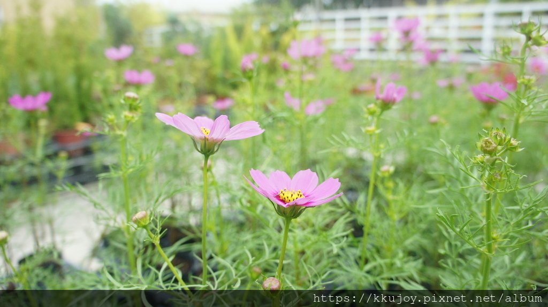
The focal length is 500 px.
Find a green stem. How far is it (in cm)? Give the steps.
Position in the image: (370, 191)
Edges: (362, 266), (378, 115)
Span in the image = √((378 - 362)² + (266 - 115)²) = 152 px
Real span ≈ 14.2 cm
Distance from the camera = focal length · real span / span in the image = 500 · 14.2 / 152 = 46.7 cm
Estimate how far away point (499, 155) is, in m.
0.35
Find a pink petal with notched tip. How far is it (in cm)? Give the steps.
Position in the image: (244, 131)
Edges: (225, 136), (260, 127)
Span in the image = √((260 - 225)² + (136 - 127)²) = 36 px
Real span ≈ 2.6 cm
Distance from the camera = focal length · real span / span in the image = 500 · 2.6 / 36 = 36.1 cm
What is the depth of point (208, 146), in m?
0.35
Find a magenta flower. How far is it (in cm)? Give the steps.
Position in the image: (210, 130)
Edges: (157, 117), (261, 132)
Span in the image = √((261 - 157)² + (132 - 117)²) = 105 px
Real span ≈ 7.5 cm
Distance from the camera = focal length · real span / span in the image = 500 · 7.5 / 105 = 35.7 cm
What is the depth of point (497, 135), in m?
0.35
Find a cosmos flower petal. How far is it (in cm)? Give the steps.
Position in the image: (321, 201)
Edges: (303, 206), (342, 194)
Span in the image = √((342 - 303)² + (206 - 194)²) = 41 px
Real span ≈ 2.7 cm
Distance from the camera = focal length · real span / span in the image = 500 · 2.7 / 41 = 32.9 cm
